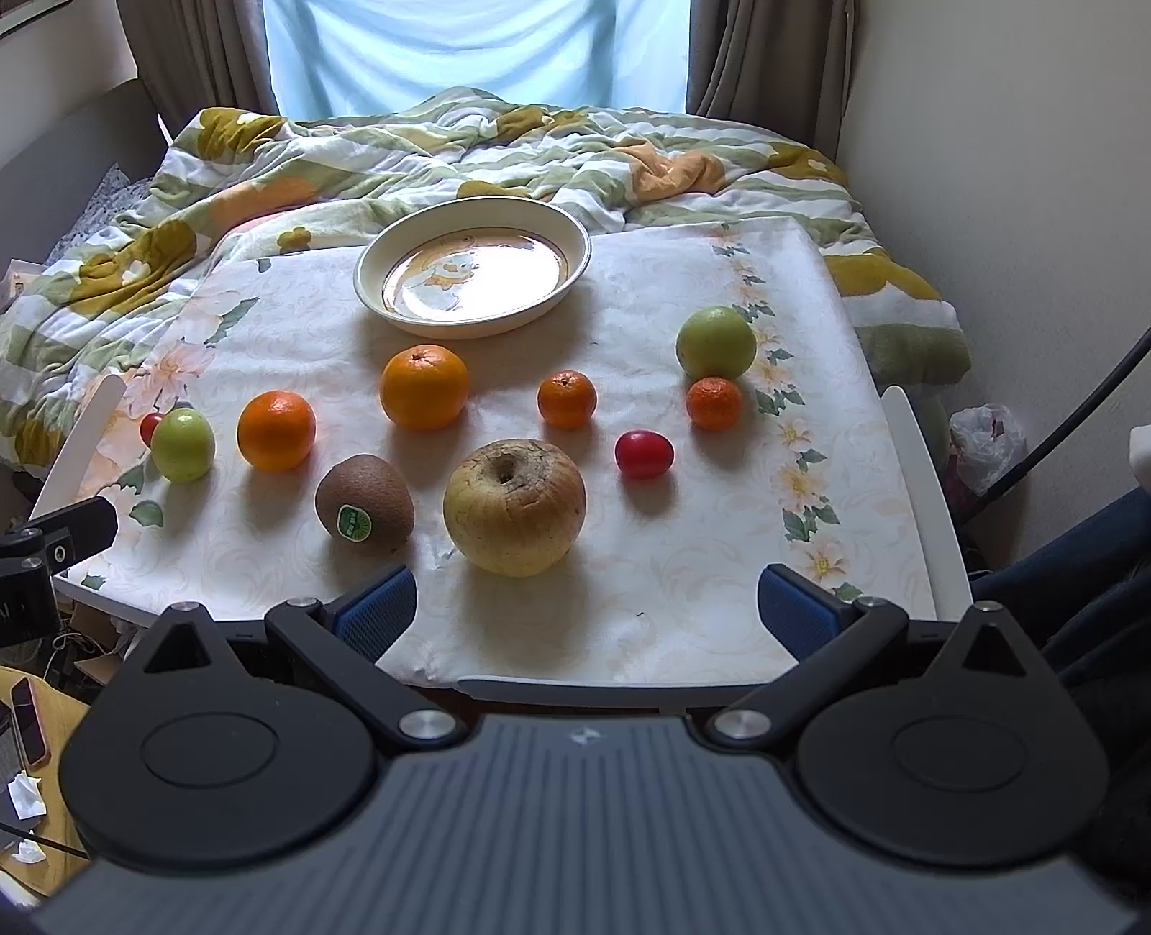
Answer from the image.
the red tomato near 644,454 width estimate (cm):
3.6
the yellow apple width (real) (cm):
7.0
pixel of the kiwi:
364,504
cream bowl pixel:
473,267
